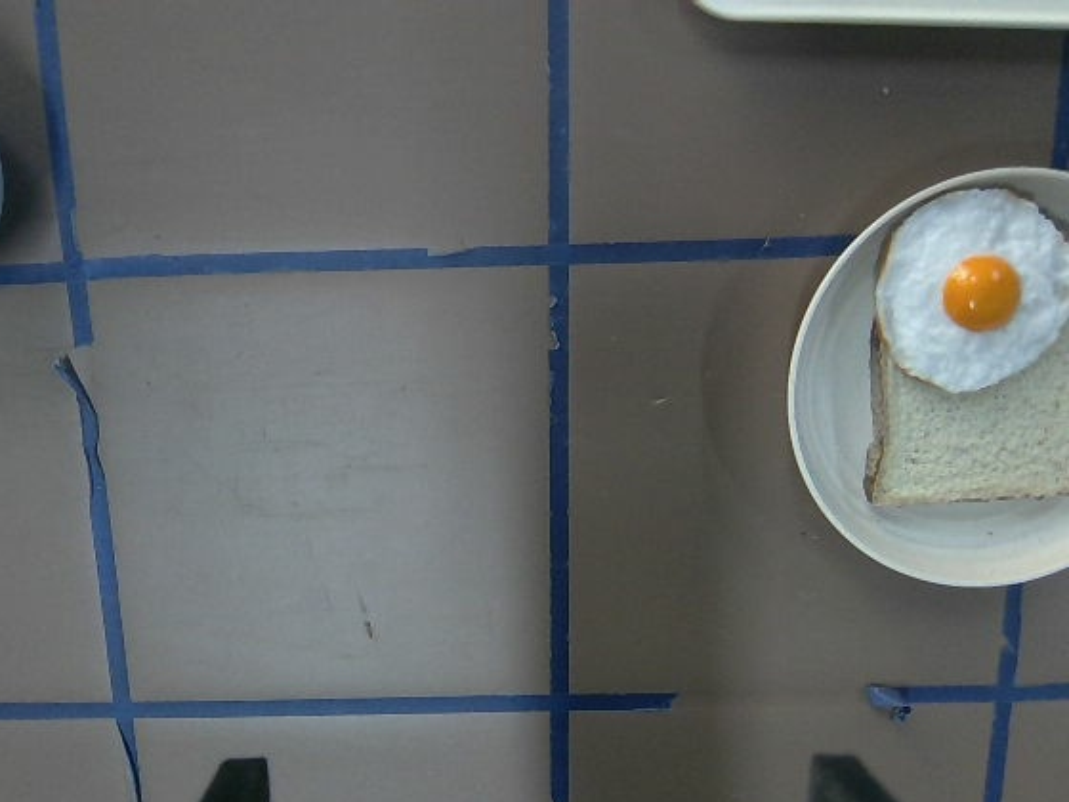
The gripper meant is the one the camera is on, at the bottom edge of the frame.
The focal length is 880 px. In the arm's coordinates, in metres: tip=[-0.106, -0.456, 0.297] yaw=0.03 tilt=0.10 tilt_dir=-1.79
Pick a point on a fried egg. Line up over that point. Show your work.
Fried egg: at (974, 281)
Going straight down, the gripper lands at: (501, 455)
Gap right in the picture ≈ 0.218 m
Gap up in the picture ≈ 0.087 m
Picture right, in the arm's axes = (cos(yaw), sin(yaw)) = (cos(0.03), sin(0.03)) = (1.000, 0.030)
Picture up, in the arm's axes = (-sin(yaw), cos(yaw)) = (-0.030, 1.000)
Move = gap right × picture right + gap up × picture up = 0.218 × (1.000, 0.030) + 0.087 × (-0.030, 1.000) = (0.215, 0.094) m
New position = tip + move = (-0.106, -0.456) + (0.215, 0.094) = (0.109, -0.362) m
Distance to move = √(0.215² + 0.094²) = 0.235 m
Lined up before moving (within 0.02 m)? 0.235 ≥ 0.02, so no
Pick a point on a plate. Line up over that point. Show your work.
Plate: at (1003, 543)
Going straight down, the gripper lands at: (501, 455)
Gap right in the picture ≈ 0.259 m
Gap up in the picture ≈ -0.047 m
Picture right, in the arm's axes = (cos(yaw), sin(yaw)) = (cos(0.03), sin(0.03)) = (1.000, 0.030)
Picture up, in the arm's axes = (-sin(yaw), cos(yaw)) = (-0.030, 1.000)
Move = gap right × picture right + gap up × picture up = 0.259 × (1.000, 0.030) + (-0.047) × (-0.030, 1.000) = (0.260, -0.039) m
New position = tip + move = (-0.106, -0.456) + (0.260, -0.039) = (0.154, -0.495) m
Distance to move = √(0.260² + (-0.039)²) = 0.263 m
Lined up before moving (within 0.02 m)? 0.263 ≥ 0.02, so no
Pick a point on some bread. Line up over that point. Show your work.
Bread: at (995, 443)
Going straight down, the gripper lands at: (501, 455)
Gap right in the picture ≈ 0.243 m
Gap up in the picture ≈ 0.008 m
Picture right, in the arm's axes = (cos(yaw), sin(yaw)) = (cos(0.03), sin(0.03)) = (1.000, 0.030)
Picture up, in the arm's axes = (-sin(yaw), cos(yaw)) = (-0.030, 1.000)
Move = gap right × picture right + gap up × picture up = 0.243 × (1.000, 0.030) + 0.008 × (-0.030, 1.000) = (0.243, 0.015) m
New position = tip + move = (-0.106, -0.456) + (0.243, 0.015) = (0.137, -0.441) m
Distance to move = √(0.243² + 0.015²) = 0.243 m
Lined up before moving (within 0.02 m)? 0.243 ≥ 0.02, so no
